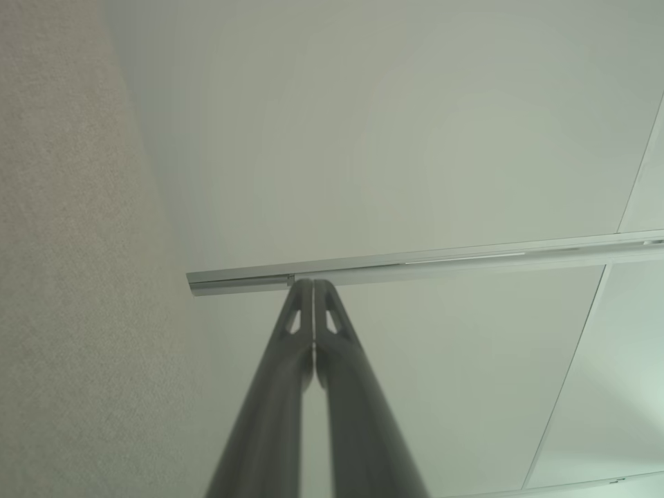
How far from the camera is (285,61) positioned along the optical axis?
57.6cm

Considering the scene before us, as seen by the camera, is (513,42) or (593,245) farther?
(593,245)

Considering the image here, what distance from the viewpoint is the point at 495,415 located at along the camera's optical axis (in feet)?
3.463

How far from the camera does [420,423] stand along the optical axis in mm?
1032

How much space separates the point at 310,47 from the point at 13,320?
565mm

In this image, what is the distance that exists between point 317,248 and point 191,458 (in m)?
0.456

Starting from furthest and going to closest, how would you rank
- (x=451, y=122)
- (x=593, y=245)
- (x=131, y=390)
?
(x=593, y=245), (x=451, y=122), (x=131, y=390)

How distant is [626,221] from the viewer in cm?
79.5

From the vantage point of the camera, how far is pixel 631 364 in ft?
3.294

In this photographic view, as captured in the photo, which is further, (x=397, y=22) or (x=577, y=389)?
(x=577, y=389)

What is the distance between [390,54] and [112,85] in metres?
0.446

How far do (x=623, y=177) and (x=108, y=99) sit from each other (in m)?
0.954

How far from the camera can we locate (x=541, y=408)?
106.6 centimetres

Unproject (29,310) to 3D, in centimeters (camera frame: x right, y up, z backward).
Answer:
(-17.1, -3.5, -18.0)

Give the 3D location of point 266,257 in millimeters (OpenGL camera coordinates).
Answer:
(-140, -19, -729)

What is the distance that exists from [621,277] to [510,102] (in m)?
0.567

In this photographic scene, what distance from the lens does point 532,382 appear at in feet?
3.300

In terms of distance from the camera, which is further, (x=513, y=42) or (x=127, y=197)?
(x=513, y=42)

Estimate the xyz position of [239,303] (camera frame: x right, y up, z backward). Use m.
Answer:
(-0.212, -0.126, -0.774)

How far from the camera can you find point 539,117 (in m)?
0.674

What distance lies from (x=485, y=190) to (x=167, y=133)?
63.0 cm

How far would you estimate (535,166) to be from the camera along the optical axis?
0.717 meters

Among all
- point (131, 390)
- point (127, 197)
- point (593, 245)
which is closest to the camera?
point (131, 390)
